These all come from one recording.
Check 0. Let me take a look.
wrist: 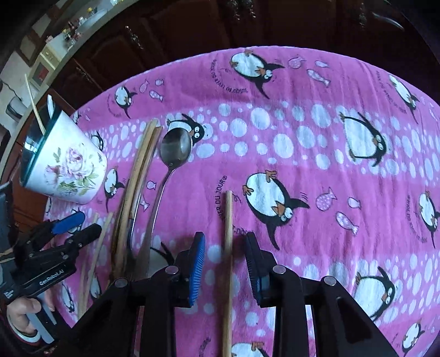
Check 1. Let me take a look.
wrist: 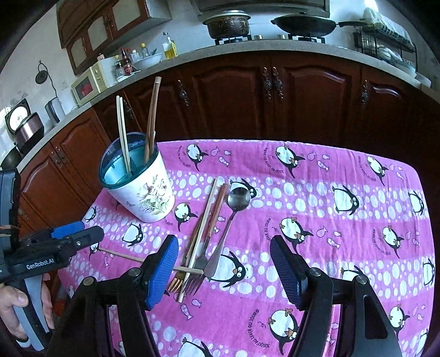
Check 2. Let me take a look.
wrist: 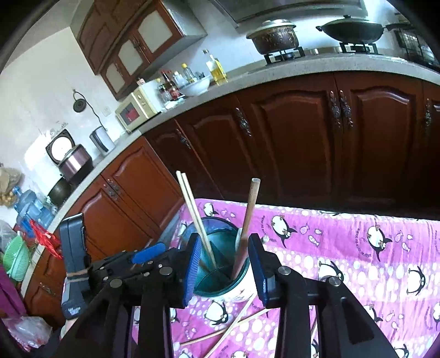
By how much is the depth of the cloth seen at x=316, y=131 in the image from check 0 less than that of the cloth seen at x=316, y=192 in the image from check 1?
13.2 cm.
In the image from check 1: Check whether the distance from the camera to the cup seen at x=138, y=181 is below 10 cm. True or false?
False.
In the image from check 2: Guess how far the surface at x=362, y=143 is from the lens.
47.6 cm.
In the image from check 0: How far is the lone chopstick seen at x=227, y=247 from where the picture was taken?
12.5 cm.
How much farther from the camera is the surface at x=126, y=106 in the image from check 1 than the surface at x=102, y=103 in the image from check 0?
59.6 cm.
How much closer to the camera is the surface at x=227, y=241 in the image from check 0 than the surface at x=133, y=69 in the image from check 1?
73.8 cm.
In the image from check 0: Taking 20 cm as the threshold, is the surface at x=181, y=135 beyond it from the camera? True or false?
False.
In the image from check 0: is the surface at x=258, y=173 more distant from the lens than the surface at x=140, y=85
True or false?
False.
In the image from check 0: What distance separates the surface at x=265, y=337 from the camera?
9.2 cm.
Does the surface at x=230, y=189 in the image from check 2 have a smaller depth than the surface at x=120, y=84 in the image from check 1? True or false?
False.
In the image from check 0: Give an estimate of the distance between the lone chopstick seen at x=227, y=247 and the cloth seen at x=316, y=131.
12.8 cm.
